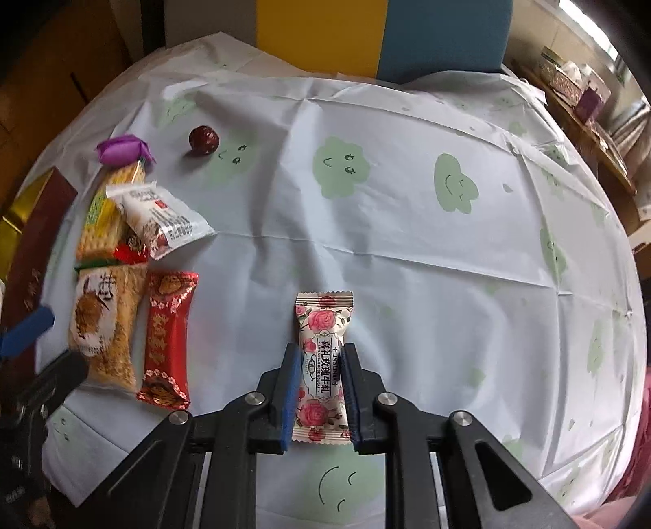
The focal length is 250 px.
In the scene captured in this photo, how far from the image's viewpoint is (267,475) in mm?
107

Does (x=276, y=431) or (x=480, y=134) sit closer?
(x=276, y=431)

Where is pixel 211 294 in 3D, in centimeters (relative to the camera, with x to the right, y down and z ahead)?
(-6.5, 0.6, 14.2)

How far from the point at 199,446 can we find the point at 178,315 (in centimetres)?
8.1

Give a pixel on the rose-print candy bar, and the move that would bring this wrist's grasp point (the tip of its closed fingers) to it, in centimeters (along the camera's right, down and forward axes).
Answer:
(323, 325), offset (0.1, -1.6, -0.4)

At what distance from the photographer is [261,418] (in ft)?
0.239

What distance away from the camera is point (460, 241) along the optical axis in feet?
0.521

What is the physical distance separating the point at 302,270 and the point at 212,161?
12.6 cm

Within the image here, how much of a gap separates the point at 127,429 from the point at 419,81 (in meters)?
0.876

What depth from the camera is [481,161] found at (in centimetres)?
18.8

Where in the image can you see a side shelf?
[581, 130]

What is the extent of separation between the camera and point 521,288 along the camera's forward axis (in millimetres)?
147

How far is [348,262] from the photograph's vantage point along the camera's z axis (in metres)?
0.151

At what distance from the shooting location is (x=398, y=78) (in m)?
0.522

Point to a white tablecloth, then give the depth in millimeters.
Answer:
[407, 227], 161 millimeters

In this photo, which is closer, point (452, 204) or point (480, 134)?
point (452, 204)

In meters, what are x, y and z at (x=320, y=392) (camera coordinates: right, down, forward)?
(0.000, 0.053, 0.115)

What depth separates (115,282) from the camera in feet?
0.388

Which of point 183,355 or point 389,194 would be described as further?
point 389,194

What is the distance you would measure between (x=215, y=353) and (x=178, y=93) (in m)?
0.315
